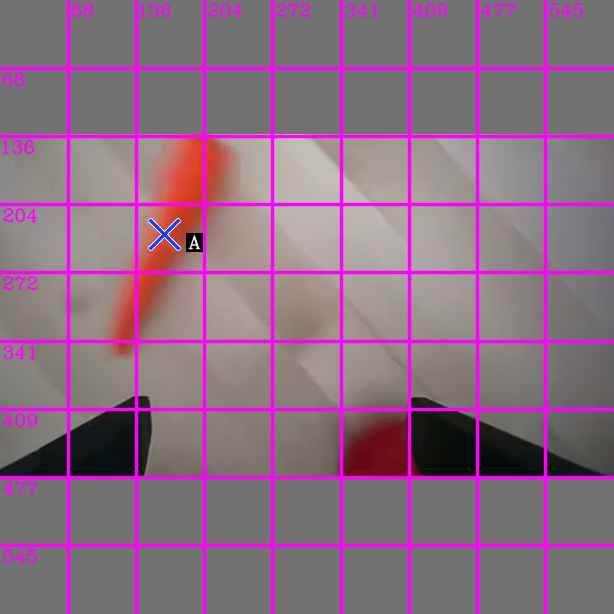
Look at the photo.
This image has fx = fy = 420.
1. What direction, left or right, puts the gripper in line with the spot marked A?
left
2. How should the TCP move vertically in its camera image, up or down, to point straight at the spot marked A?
up
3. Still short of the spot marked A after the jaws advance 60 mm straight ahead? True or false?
true
